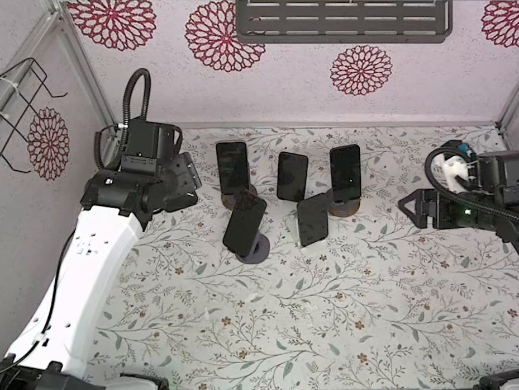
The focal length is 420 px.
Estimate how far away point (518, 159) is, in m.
0.577
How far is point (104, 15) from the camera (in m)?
1.007
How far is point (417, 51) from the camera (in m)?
1.105
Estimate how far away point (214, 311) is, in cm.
88.8
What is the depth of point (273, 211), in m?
1.055
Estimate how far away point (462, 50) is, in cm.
109.9
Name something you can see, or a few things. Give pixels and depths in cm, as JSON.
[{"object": "grey round stand front", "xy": [260, 248], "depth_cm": 98.4}]
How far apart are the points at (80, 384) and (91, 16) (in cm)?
87.4
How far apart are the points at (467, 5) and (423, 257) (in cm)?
61.0
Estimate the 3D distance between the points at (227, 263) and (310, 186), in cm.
29.6
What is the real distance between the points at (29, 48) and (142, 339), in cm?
64.8
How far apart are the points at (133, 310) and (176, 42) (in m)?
0.652
